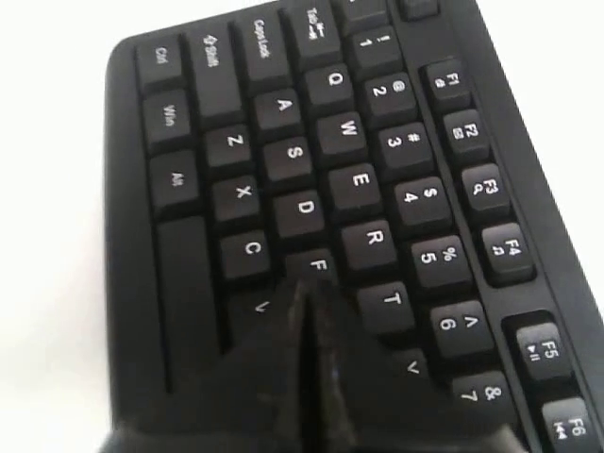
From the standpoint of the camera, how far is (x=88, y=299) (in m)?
0.161

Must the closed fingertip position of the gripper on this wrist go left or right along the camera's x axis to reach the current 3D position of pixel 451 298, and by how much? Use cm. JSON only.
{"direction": "right", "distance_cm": 4.1}

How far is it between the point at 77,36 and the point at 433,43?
14.4 cm

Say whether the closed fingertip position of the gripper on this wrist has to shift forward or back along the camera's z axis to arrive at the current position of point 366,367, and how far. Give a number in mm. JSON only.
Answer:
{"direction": "back", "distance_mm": 46}

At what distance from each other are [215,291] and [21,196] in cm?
9.1

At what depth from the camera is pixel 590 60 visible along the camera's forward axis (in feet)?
0.551

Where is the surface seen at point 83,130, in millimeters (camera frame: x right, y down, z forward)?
(-84, -30, 182)

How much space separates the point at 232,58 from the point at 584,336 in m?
0.139

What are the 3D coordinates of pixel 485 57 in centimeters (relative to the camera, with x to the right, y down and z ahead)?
(6.2, -5.0, 15.7)

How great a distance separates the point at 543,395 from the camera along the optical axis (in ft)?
0.401

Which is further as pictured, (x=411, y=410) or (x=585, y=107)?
(x=585, y=107)

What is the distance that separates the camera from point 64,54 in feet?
0.637

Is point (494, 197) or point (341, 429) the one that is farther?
point (494, 197)

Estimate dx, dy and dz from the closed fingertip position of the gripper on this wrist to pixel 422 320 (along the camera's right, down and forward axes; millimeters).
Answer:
(33, -2, 12)

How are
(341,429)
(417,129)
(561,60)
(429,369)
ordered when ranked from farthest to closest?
(561,60), (417,129), (429,369), (341,429)

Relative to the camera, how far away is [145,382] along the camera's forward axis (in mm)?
139

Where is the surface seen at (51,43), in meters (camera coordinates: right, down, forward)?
(-0.104, -0.069, 0.196)

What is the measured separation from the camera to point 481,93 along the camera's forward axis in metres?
0.152

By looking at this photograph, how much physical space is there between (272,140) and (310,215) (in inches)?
1.18

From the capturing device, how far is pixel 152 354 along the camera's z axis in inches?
5.54

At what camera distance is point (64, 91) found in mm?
188

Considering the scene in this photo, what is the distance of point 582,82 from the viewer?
16.6cm

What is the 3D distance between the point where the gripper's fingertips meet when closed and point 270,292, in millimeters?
24

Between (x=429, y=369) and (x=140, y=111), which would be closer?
(x=429, y=369)

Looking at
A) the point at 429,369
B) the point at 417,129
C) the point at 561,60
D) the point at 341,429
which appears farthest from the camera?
the point at 561,60

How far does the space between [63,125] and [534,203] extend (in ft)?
0.560

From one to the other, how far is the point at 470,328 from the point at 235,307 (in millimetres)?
67
